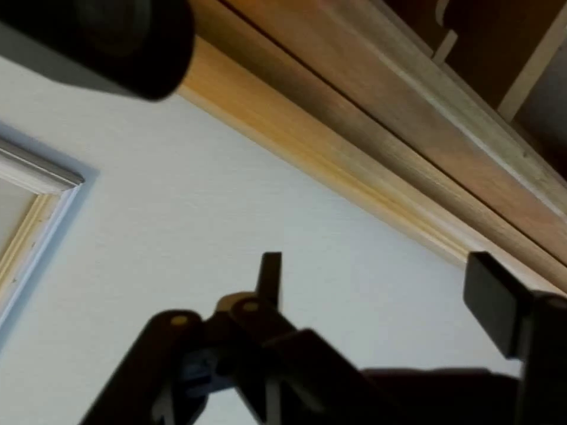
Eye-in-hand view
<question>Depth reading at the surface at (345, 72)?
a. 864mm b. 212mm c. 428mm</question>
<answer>b.</answer>
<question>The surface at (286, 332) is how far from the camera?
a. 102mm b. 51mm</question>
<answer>a.</answer>
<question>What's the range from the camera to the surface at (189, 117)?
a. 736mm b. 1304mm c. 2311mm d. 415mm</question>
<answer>d.</answer>
